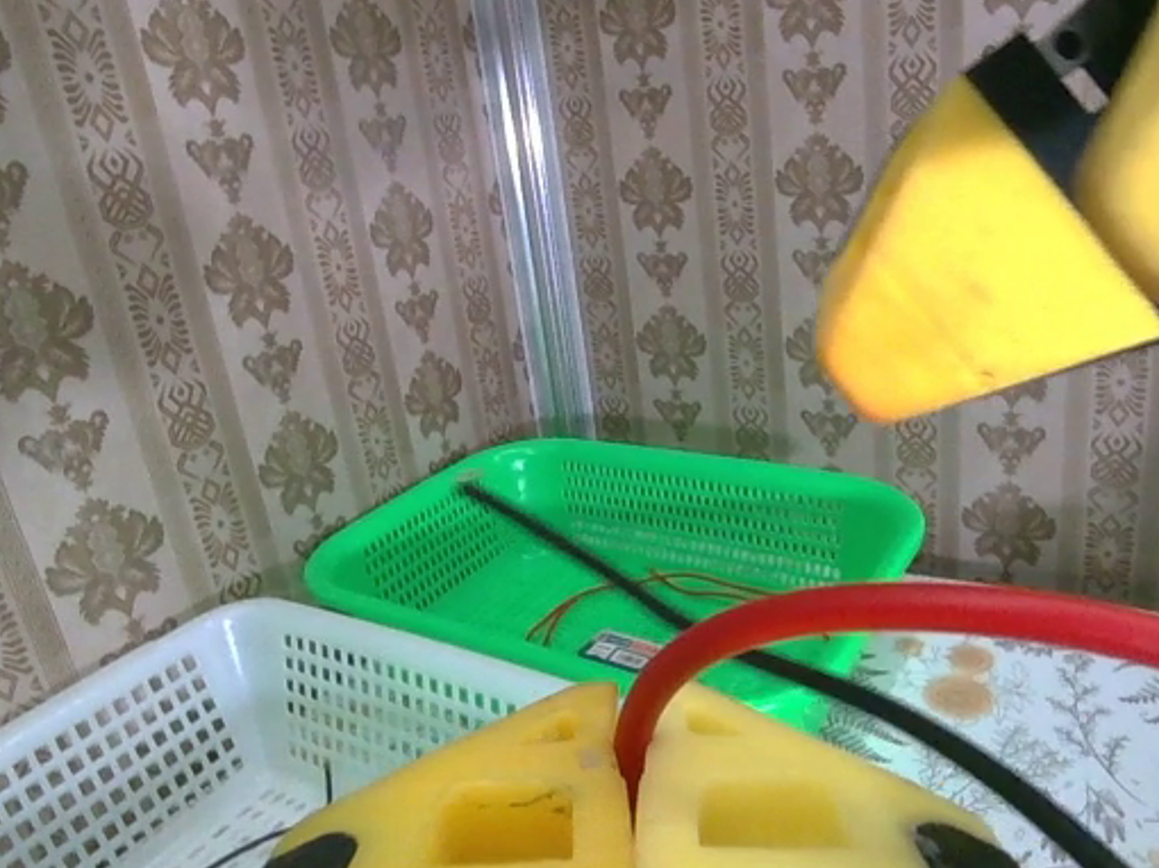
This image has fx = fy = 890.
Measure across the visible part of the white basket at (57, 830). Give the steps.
Actual size ≈ 12.4 cm
Opposite edges: (130, 652), (241, 842)
Size in pixels = √((241 - 130)² + (842 - 652)²) = 220 px
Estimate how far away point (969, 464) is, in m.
0.687
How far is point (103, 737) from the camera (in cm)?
47.2
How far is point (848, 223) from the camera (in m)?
0.671
